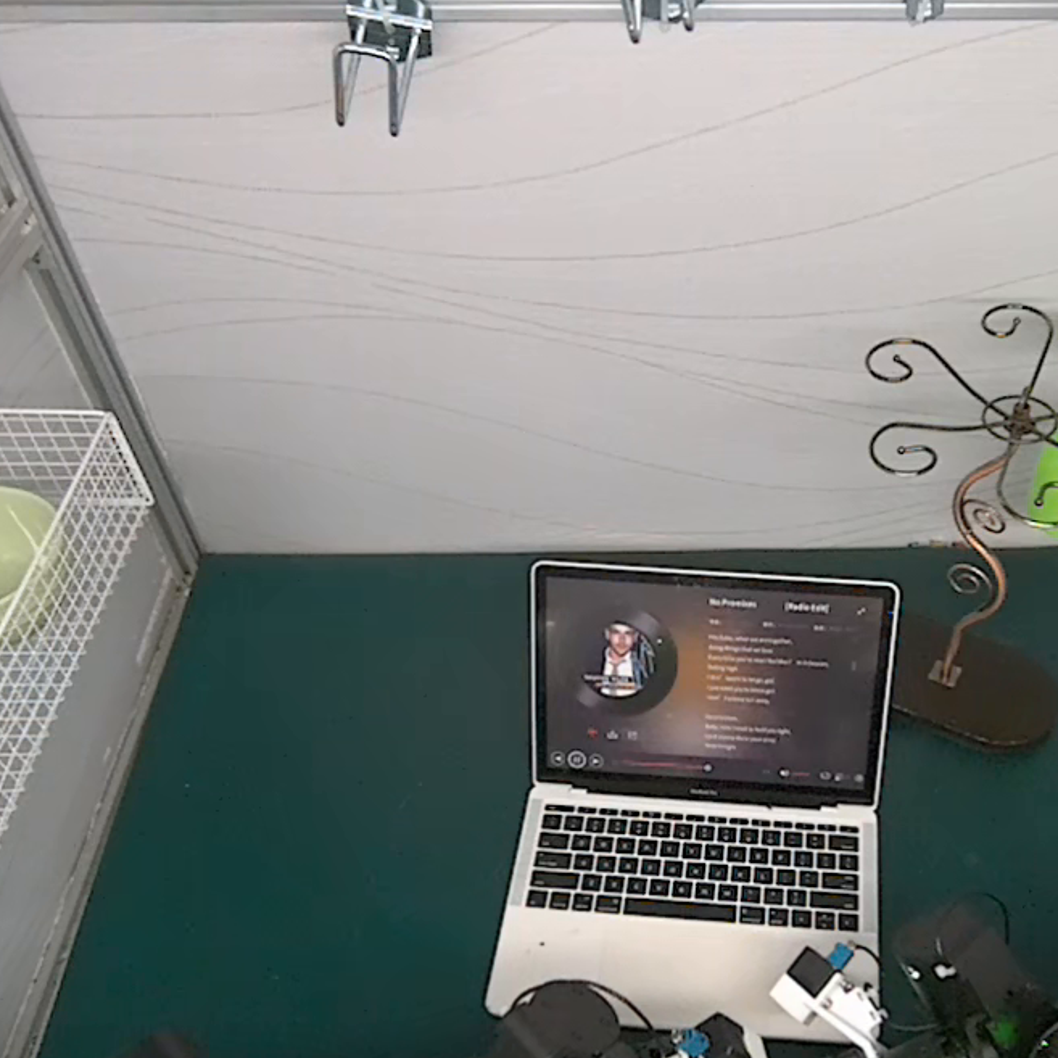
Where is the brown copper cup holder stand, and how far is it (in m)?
(1029, 424), 0.887 m
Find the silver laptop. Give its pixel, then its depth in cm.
(706, 823), 101.9 cm
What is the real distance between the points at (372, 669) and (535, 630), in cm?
26.5
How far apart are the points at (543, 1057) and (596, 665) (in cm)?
39.9
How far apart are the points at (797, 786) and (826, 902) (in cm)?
10.4
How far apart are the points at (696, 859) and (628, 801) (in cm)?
8.1
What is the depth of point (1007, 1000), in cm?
74.1
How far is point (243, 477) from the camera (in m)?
1.184
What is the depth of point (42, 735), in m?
0.696
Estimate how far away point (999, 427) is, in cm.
88.8
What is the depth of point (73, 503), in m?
0.724
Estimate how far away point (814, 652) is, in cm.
98.5
